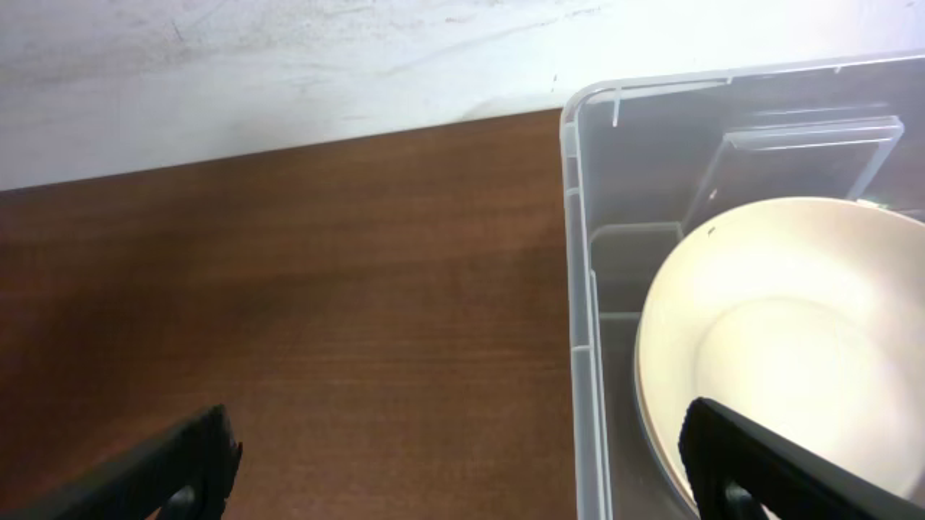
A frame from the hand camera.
Still short of the container located at (691, 145) after the jaws advance 40 cm straight ahead? Return JSON. Answer: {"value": false}
According to the camera on the gripper, do we move up or down to point at the container located at (691, 145)? Return JSON. Answer: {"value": "up"}
How much left-right adjustment before the fingers are lined up with the container located at (691, 145) in centimetres? Return JSON. Count right as positive. Answer: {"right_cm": 13.8}
